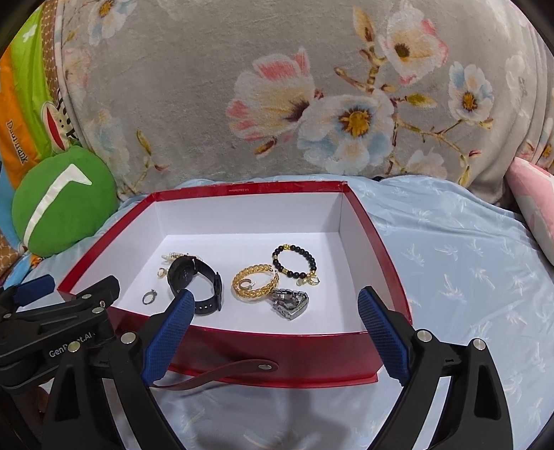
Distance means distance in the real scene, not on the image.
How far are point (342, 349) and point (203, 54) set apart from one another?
0.479 meters

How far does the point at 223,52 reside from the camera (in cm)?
30.7

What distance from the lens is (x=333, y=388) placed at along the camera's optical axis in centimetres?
15.0

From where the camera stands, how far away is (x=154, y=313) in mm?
232

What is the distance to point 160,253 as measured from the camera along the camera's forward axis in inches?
13.25

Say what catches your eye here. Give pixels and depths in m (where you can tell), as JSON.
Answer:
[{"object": "black bead bracelet", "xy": [295, 260]}, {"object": "pale blue sheet", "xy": [453, 277], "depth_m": 0.240}, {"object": "black watch", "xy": [196, 284], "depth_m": 0.269}, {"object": "silver watch", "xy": [289, 303], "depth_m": 0.229}, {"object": "grey floral blanket", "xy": [276, 82], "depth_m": 0.353}, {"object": "gold chain bracelet", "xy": [255, 282]}]

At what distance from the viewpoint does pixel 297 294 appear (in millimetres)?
236

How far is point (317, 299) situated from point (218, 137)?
0.375m

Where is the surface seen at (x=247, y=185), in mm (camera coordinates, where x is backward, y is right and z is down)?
(-324, -44, -60)

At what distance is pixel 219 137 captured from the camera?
0.434 m

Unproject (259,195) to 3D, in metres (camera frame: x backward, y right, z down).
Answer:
(-0.331, -0.027, -0.044)

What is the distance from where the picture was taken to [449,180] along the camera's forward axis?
1.437ft

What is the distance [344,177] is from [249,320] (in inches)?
13.41

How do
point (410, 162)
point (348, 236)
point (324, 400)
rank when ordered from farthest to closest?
point (410, 162), point (348, 236), point (324, 400)

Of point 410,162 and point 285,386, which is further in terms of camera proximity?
point 410,162

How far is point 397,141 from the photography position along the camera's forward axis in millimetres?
421

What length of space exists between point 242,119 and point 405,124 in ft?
1.151

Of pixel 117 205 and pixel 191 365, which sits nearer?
pixel 191 365
